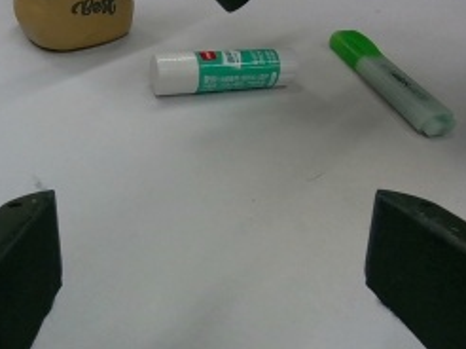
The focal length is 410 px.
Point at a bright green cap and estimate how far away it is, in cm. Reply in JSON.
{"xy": [353, 46], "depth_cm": 31.7}
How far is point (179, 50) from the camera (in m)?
0.312
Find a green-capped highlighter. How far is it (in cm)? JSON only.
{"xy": [430, 118], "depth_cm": 25.9}
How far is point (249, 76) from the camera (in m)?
0.266
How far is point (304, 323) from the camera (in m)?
0.171
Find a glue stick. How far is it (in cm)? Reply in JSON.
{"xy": [188, 73], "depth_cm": 25.3}
